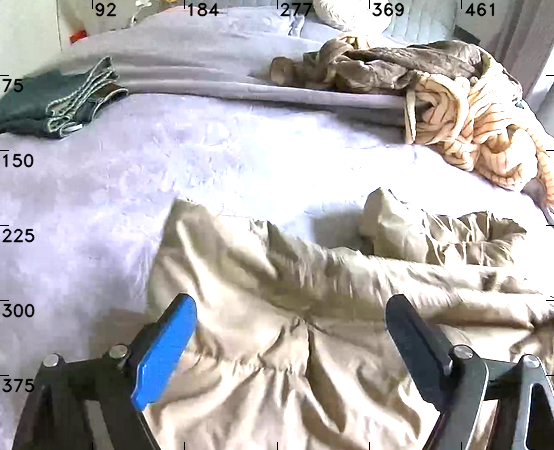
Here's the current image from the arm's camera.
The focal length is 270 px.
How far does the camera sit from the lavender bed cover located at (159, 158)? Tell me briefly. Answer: 31.6 cm from the camera.
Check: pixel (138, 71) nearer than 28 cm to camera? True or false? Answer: False.
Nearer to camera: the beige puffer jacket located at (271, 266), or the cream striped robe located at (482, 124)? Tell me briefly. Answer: The beige puffer jacket, by the look of it.
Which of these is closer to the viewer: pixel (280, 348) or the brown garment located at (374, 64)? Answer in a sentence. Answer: The closer one is pixel (280, 348).
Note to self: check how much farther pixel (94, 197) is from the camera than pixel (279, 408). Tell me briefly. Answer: Just about 10.0 cm.
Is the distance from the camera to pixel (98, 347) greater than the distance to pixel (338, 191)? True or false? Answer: False.
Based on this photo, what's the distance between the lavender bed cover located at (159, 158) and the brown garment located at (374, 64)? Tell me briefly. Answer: Estimated: 36.5 cm.
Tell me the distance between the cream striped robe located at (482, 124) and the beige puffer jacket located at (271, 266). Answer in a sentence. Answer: My estimate is 50.2 cm.
